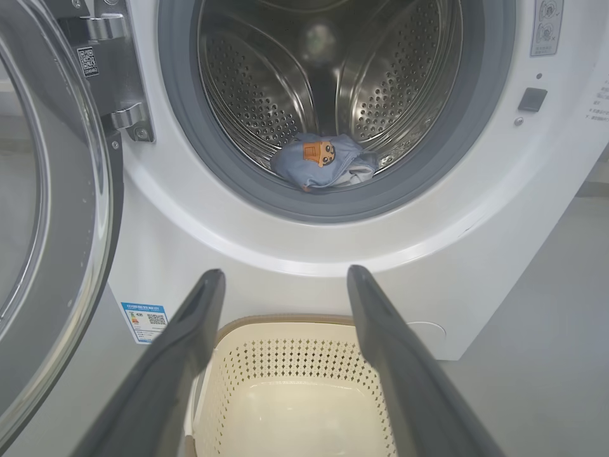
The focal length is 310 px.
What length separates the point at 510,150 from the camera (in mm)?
331

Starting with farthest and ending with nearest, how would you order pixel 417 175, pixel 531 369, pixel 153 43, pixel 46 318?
pixel 531 369, pixel 417 175, pixel 153 43, pixel 46 318

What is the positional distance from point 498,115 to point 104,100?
1.207ft

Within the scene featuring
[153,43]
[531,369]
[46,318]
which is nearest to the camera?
[46,318]

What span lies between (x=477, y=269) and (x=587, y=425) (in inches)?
13.93

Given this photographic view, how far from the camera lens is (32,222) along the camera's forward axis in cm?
20.3

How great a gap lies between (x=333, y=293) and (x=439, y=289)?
5.70 inches

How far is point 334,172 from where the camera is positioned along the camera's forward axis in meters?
0.422

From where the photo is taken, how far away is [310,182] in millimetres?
409

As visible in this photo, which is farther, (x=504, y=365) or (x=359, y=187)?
(x=504, y=365)

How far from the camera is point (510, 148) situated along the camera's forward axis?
0.330 meters

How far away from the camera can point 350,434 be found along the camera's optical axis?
0.464 meters

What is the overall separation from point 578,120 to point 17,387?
48.2cm

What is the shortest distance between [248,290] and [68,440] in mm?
332

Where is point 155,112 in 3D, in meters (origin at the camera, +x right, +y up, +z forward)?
(-0.150, 0.117, 0.303)

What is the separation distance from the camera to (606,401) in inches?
20.58

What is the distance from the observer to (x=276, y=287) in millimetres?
436

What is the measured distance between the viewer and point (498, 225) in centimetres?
37.0

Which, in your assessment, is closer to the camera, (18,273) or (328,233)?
(18,273)

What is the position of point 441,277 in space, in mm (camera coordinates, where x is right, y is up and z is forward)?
(183, -65, 421)

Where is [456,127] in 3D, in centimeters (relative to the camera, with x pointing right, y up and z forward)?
(15.7, 10.4, 32.0)

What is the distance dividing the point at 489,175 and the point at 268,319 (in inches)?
13.42

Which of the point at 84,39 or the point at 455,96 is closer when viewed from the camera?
the point at 84,39
